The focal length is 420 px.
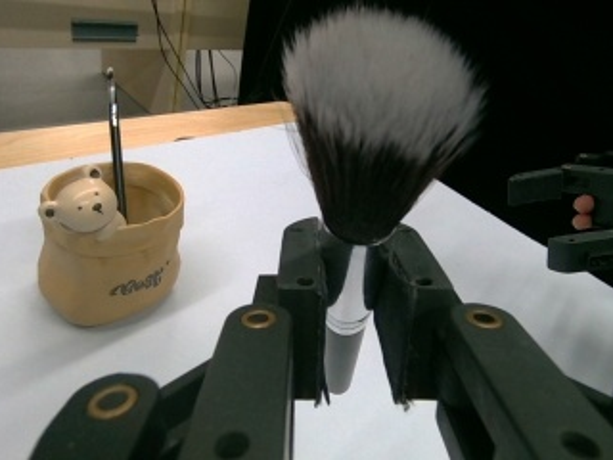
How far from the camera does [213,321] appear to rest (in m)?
0.287

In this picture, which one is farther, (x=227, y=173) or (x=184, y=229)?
(x=227, y=173)

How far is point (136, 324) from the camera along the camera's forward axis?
26.7 cm

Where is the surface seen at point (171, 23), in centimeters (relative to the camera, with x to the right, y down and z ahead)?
(-49.1, -74.9, 150.3)

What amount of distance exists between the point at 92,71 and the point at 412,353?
2.298 meters

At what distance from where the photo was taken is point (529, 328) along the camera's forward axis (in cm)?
37.4

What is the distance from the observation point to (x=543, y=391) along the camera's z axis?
0.054 meters

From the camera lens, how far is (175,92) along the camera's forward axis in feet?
5.534

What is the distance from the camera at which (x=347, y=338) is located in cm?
11.6

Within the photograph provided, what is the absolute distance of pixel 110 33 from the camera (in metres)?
1.374

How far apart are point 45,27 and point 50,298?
1.338m

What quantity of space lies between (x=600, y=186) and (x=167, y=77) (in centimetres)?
165.0

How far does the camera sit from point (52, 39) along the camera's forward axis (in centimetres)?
126.3

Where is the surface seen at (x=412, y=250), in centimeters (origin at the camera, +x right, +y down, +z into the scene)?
(2.4, 0.4, 9.2)

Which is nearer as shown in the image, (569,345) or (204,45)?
(569,345)

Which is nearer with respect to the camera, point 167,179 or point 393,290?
point 393,290

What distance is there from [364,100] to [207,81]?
193.6 cm
